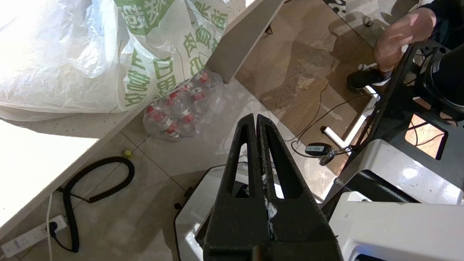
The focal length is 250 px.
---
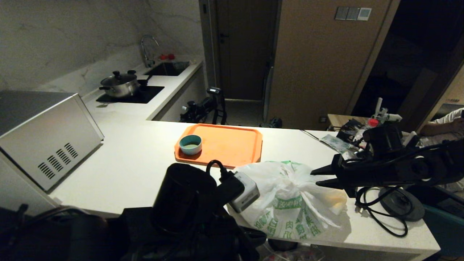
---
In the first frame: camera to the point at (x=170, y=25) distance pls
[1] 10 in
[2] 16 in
1
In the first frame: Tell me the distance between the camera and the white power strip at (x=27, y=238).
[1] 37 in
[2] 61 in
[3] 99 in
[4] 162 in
1
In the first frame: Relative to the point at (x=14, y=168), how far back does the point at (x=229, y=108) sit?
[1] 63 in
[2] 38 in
2
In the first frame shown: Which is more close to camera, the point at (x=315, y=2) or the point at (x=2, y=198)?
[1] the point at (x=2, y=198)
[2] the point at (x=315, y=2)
1
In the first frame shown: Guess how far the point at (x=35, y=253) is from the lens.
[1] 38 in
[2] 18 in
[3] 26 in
1
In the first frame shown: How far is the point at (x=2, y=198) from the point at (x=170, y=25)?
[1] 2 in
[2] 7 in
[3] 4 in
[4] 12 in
4
